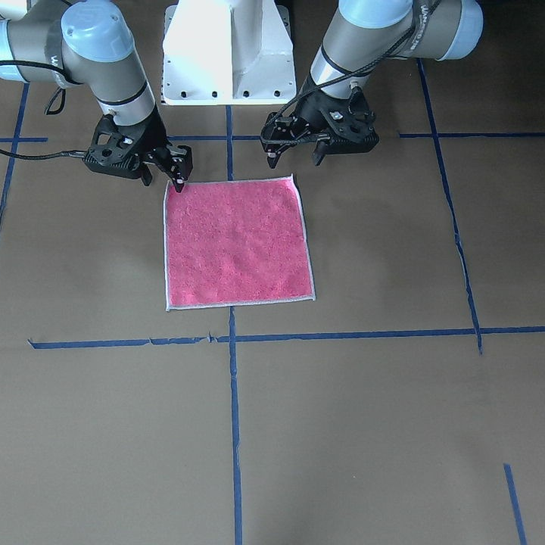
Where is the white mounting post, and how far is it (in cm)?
(214, 51), 100.4 cm
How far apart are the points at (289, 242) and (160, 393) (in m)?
0.333
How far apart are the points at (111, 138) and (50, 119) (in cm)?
32.6
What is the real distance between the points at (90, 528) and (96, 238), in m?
0.452
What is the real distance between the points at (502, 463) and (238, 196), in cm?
60.2
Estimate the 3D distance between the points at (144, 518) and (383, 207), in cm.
64.4
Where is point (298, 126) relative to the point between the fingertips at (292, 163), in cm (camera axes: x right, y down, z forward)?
0.4, -3.4, -9.8
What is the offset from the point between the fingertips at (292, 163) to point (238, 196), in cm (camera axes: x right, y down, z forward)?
-9.3, 4.2, 7.5
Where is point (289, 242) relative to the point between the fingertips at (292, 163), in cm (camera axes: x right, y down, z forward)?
-0.3, 12.6, 5.2
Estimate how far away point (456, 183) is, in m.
0.974
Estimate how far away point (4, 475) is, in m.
0.740
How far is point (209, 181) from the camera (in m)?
0.954
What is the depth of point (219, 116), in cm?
101.2
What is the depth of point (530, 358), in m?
0.844
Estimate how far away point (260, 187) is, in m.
0.947
